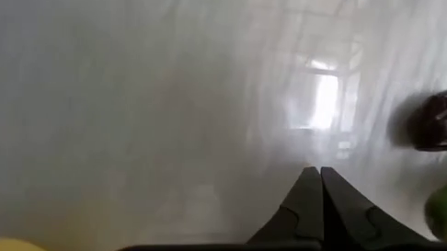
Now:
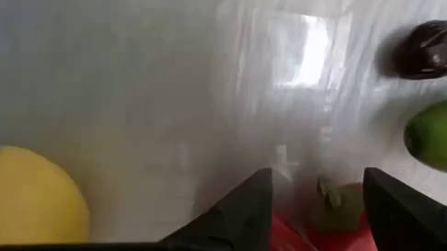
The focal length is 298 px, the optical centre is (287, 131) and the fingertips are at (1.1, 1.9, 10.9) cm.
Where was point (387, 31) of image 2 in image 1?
[399, 102]
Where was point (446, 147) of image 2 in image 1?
out of view
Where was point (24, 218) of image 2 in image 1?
out of view
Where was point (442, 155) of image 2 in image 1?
out of view
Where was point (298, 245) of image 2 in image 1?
out of view
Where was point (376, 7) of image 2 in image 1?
[386, 75]
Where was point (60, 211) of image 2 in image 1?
out of view
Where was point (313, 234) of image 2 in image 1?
out of view
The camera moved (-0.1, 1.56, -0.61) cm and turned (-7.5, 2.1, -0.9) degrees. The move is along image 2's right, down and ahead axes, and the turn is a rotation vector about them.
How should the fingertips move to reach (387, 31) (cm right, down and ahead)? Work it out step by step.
Same point in image 1: (399, 102)
Lens distortion: small
With the camera's turn undone = (399, 102) rotated by (7.5, -2.1, 0.9) degrees = (390, 64)
Disparity in y = 64 − 31 = 33 px
Pixels from centre = 64 − 131 = -67 px
Depth = (focal length × move down − pixels from centre × move ahead) / disparity = (298 × 1.56 − (-67) × (-0.61)) / 33 = (464.88 − 40.87) / 33 = 424.01 / 33 = 12.8 cm
Right of the camera = (x − centre x) × depth / focal length = (387 − 287) × 12.8 / 298 = 4.3 cm
Down from the camera = (y − centre y) × depth / focal length = (31 − 131) × 12.8 / 298 = -4.3 cm
From the fingertips = (right, down, depth) − fingertips = (4.3, -4.3, 12.8) − (1.1, 1.9, 10.9) = (3.2, -6.2, 1.9) cm
Between the fingers? no
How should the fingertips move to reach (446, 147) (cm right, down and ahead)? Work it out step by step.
Same point in image 1: out of view, so can't triangulate
Depth ≈ 11.7 cm
Right of the camera = (x − centre x) × depth / focal length = (446 − 287) × 11.7 / 298 = 6.2 cm
Down from the camera = (y − centre y) × depth / focal length = (147 − 131) × 11.7 / 298 = 0.6 cm
From the fingertips = (right, down, depth) − fingertips = (6.2, 0.6, 11.7) − (1.1, 1.9, 10.9) = (5.1, -1.3, 0.8) cm
Between the fingers? no
